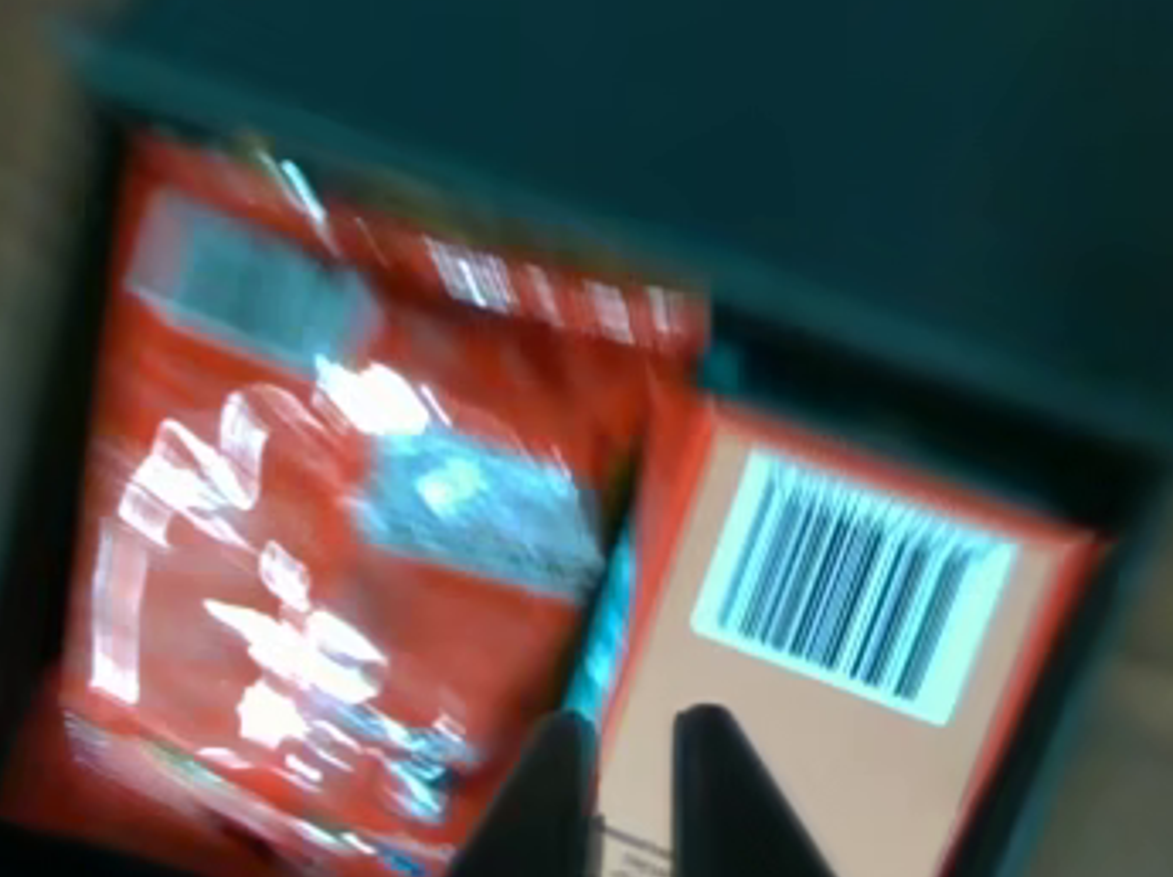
(1) How far back from the lens is the red snack bag at pixel 368,433?
Solution: approx. 20.1 centimetres
(2) Determine whether the red snack bag at pixel 368,433 is narrower than 16 centimetres. Return a boolean.
Solution: true
